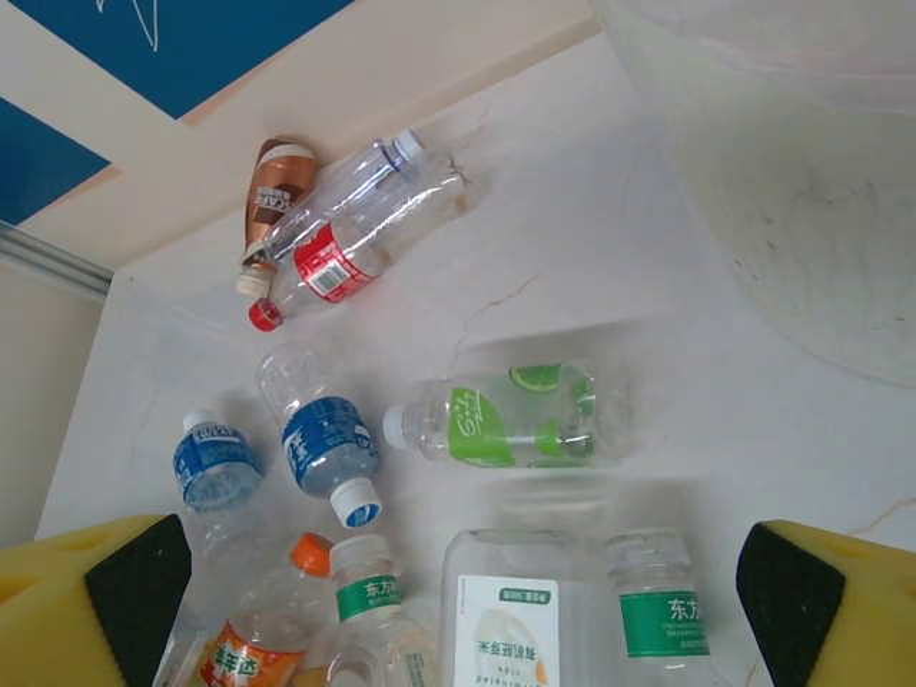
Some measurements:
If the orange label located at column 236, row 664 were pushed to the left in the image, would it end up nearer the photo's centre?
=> no
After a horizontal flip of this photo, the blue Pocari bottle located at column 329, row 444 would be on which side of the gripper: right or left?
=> right
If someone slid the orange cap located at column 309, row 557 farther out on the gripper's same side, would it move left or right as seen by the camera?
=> left
